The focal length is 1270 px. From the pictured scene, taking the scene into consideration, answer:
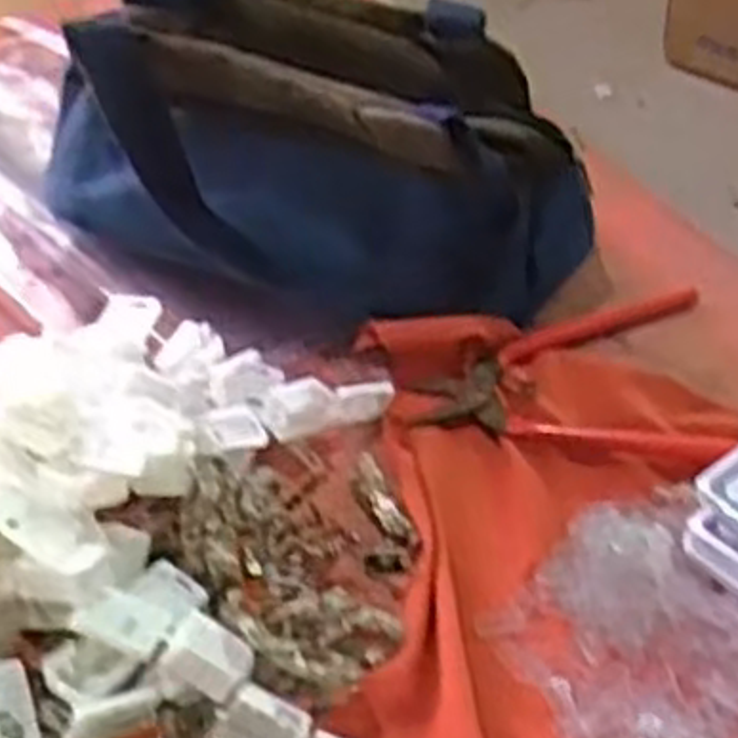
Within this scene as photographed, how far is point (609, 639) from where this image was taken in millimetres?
440

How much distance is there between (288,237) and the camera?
56.9 centimetres

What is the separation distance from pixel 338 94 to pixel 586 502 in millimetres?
191

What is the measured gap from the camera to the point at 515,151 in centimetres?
53.5

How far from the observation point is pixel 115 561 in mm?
430

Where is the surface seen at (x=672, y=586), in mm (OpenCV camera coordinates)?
(111, 80, 455)

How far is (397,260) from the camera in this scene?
0.56m

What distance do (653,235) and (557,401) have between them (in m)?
0.14

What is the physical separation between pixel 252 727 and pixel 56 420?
0.399 feet

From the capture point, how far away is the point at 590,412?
0.53 m

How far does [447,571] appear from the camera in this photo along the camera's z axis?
0.46 metres

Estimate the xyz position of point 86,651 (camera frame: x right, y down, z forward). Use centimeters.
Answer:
(-8.8, 8.9, 40.2)

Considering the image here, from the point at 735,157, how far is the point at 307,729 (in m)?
1.40

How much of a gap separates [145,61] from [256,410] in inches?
6.15

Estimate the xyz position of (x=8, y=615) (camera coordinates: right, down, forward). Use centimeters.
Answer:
(-11.6, 8.0, 41.9)

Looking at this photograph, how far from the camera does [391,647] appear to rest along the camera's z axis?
436mm

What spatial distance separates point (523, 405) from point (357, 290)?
9.5 cm

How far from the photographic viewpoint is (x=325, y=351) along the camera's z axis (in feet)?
1.85
